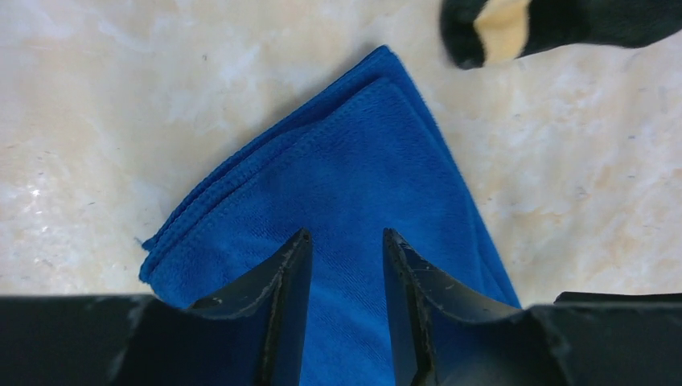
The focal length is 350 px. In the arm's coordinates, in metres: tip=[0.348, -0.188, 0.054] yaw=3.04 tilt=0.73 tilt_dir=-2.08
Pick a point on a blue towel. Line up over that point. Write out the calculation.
Blue towel: at (347, 173)
Spot straight below the gripper: (324, 216)
Error right in the picture ≈ 0.013 m
Error up in the picture ≈ 0.023 m
Picture right, in the arm's axes = (cos(yaw), sin(yaw)) = (cos(3.04), sin(3.04)) = (-0.995, 0.101)
Picture up, in the arm's axes = (-sin(yaw), cos(yaw)) = (-0.101, -0.995)
Move = error right × picture right + error up × picture up = 0.013 × (-0.995, 0.101) + 0.023 × (-0.101, -0.995) = (-0.015, -0.022) m
New position = tip + move = (0.348, -0.188) + (-0.015, -0.022) = (0.333, -0.210) m
Distance to move = √((-0.015)² + (-0.022)²) = 0.027 m
Already lined up (within 0.02 m)? 0.027 ≥ 0.02, so no
